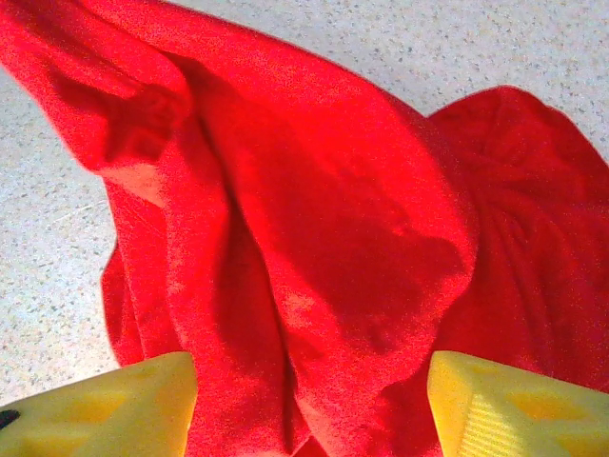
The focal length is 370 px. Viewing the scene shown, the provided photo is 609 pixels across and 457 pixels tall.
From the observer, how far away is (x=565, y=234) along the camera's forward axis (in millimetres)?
225

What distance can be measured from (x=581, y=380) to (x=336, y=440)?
138mm

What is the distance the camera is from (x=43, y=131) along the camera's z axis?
367 mm

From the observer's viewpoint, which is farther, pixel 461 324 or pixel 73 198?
pixel 73 198

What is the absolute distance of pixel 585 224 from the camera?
22.9cm

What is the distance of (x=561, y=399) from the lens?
67mm

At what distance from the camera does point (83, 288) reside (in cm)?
30.8

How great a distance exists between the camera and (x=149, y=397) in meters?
0.07

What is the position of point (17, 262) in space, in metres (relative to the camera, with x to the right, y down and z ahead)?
(-0.259, 0.027, 0.331)

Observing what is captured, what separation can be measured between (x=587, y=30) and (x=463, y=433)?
1.063 feet

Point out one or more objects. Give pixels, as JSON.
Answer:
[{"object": "bunched t-shirt", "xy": [314, 219]}]

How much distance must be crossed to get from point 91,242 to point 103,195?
1.68 inches

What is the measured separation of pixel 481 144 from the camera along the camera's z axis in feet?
0.83

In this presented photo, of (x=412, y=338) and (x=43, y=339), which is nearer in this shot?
(x=412, y=338)

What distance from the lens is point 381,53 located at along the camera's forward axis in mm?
305

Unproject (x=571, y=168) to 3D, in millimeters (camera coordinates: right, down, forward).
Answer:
(168, -40, 234)

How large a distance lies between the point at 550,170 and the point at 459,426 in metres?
0.22
